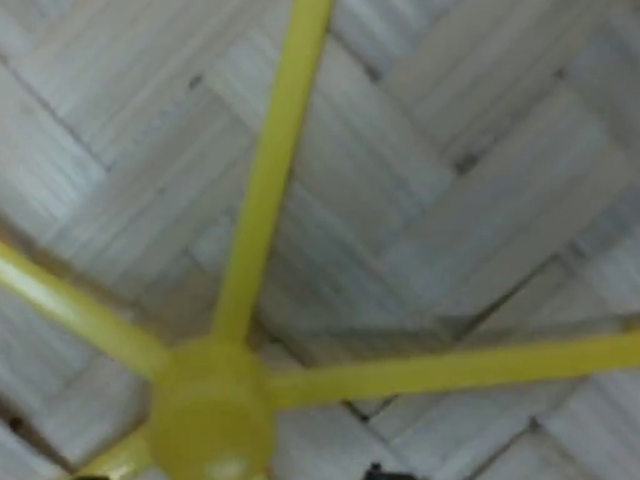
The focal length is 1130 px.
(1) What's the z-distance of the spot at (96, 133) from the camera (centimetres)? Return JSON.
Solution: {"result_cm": 12.5}
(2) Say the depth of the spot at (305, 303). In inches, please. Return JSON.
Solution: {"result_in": 5.1}
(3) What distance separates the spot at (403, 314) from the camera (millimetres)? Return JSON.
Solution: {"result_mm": 132}
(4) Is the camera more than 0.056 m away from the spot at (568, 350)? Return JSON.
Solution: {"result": true}
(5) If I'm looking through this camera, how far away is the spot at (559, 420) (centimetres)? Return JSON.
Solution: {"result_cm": 13.8}
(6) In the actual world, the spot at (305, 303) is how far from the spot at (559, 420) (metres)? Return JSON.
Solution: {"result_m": 0.034}
